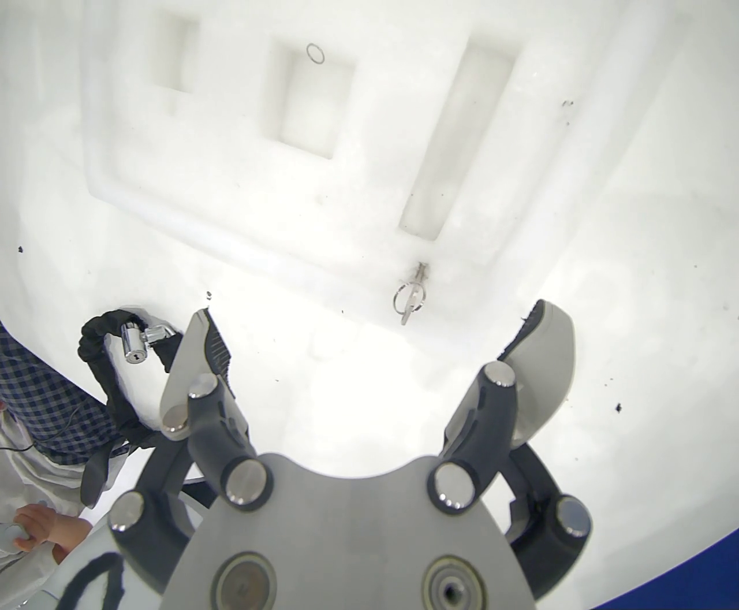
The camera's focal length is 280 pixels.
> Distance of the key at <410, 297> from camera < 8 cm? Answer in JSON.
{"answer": false}
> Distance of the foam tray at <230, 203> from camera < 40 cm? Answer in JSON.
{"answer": true}
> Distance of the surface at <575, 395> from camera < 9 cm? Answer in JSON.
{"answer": false}
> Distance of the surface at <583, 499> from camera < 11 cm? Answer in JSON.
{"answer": false}
